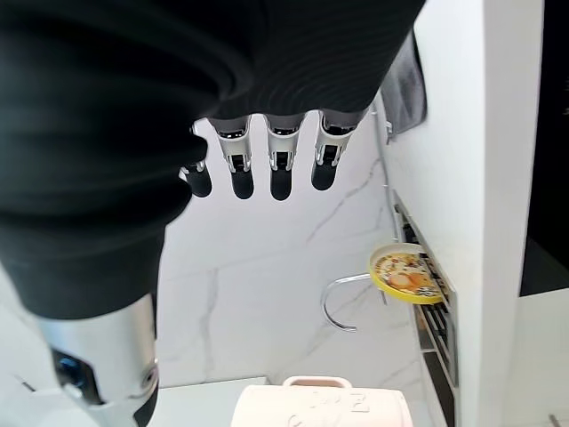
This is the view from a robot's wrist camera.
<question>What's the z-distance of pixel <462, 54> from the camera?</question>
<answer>9.6 in</answer>
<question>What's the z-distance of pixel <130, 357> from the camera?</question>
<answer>2.8 in</answer>
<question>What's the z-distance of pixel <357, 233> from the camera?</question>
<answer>38.4 in</answer>
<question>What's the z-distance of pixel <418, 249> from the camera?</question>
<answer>26.5 in</answer>
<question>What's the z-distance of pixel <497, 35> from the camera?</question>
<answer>8.4 in</answer>
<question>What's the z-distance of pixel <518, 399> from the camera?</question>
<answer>20.5 in</answer>
